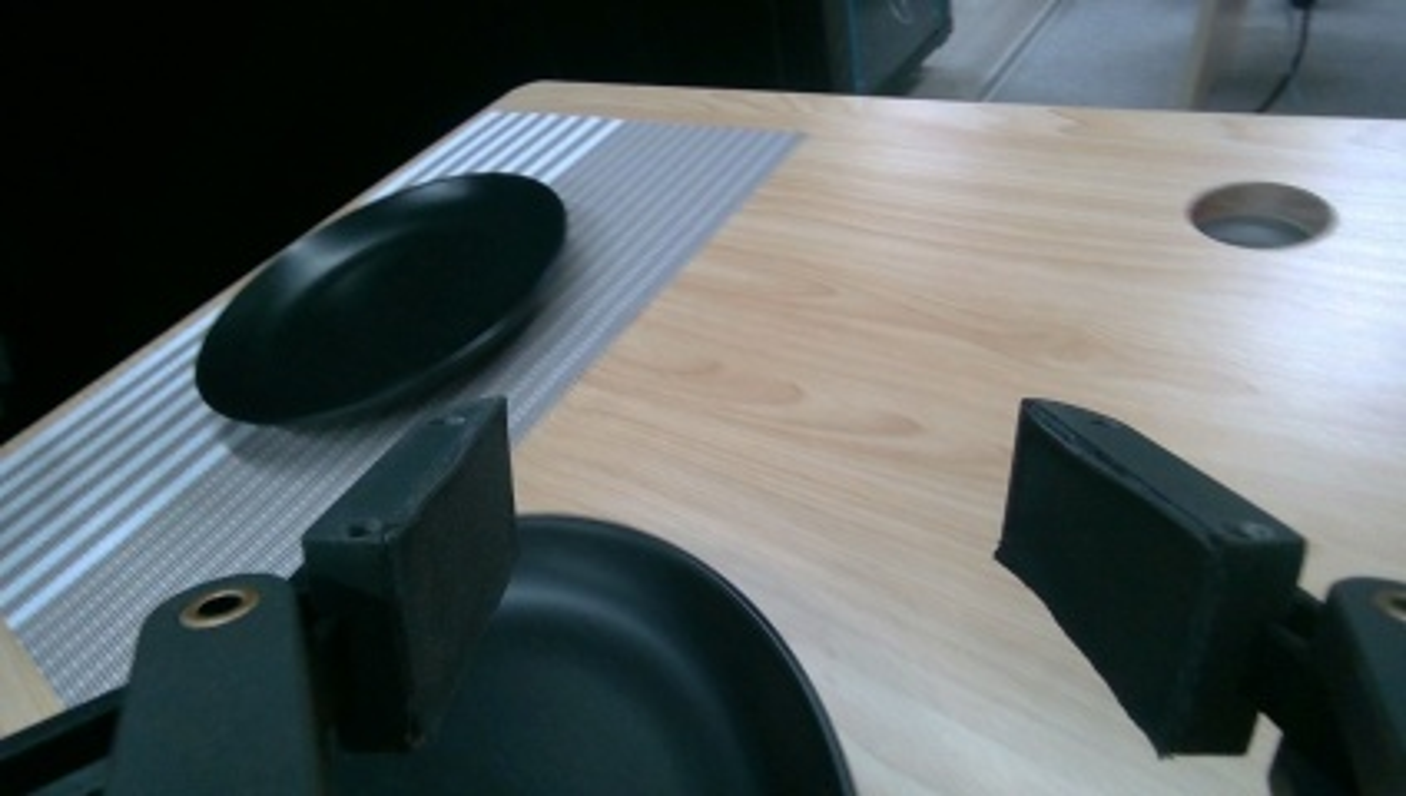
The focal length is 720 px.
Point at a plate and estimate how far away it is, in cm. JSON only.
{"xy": [389, 303], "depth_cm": 41.4}
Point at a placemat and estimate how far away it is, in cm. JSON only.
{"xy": [164, 495], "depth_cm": 34.8}
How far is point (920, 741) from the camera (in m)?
0.195
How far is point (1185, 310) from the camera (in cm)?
27.6
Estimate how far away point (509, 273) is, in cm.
39.8
